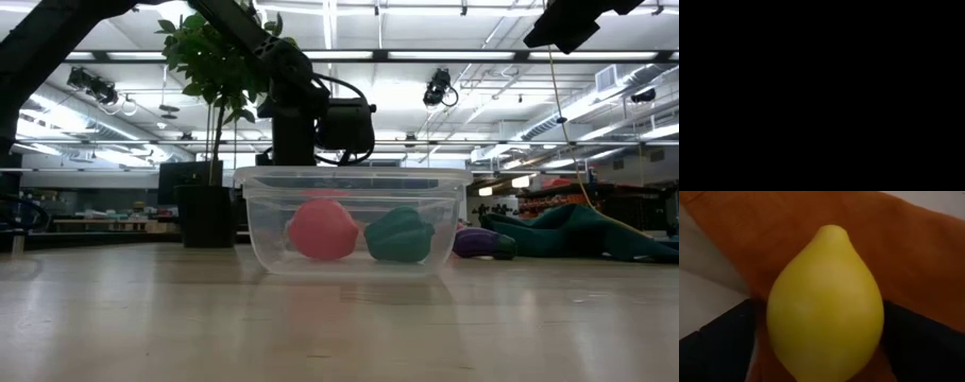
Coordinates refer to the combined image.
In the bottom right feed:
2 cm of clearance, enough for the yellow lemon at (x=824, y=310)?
No
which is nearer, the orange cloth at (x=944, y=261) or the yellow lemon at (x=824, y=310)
yellow lemon
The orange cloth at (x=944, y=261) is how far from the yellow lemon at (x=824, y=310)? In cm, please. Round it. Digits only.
6
